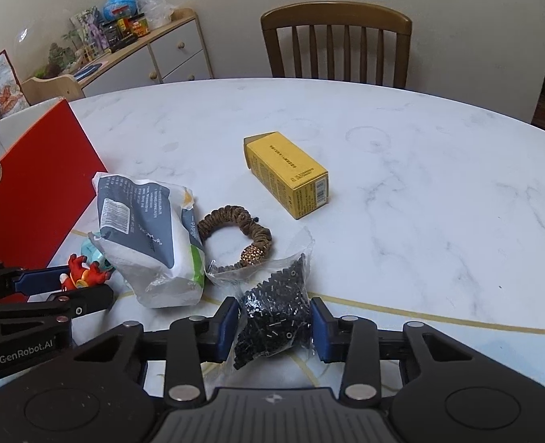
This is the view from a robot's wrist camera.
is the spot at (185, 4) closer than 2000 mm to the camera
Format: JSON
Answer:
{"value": true}
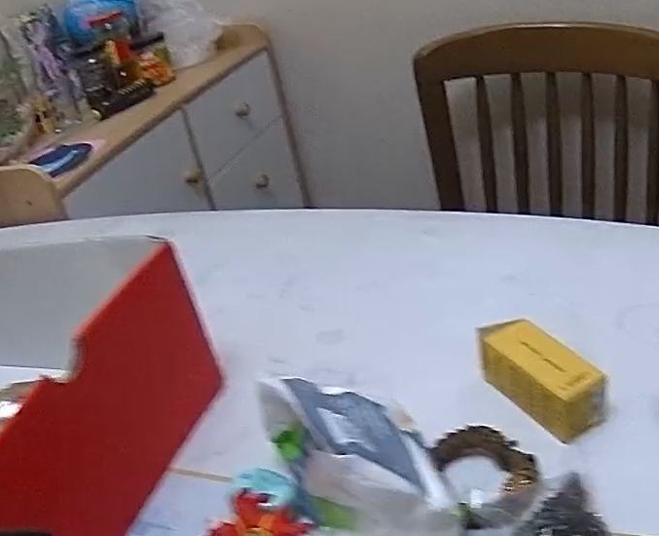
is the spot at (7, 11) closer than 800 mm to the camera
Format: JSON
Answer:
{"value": false}
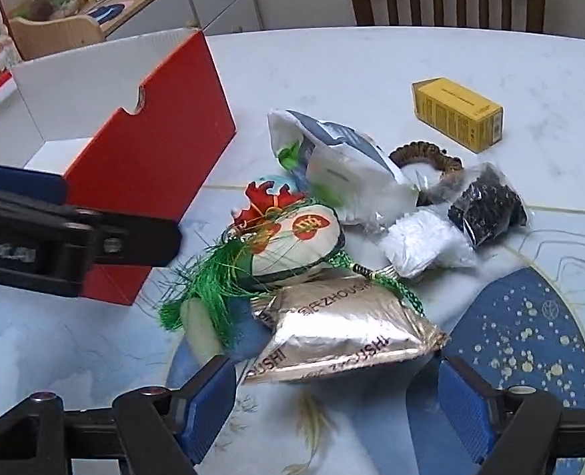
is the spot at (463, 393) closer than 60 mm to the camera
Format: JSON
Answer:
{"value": false}
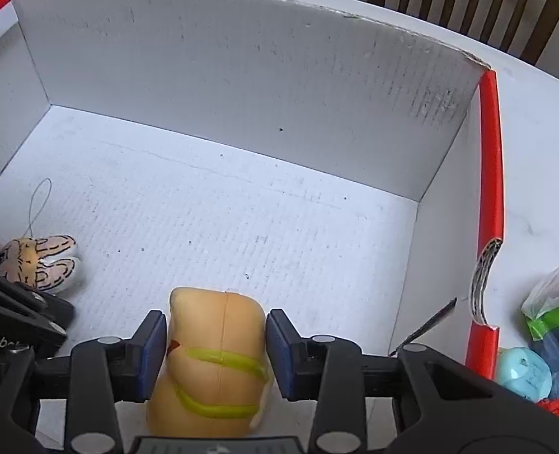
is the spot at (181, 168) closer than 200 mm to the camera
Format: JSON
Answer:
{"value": false}
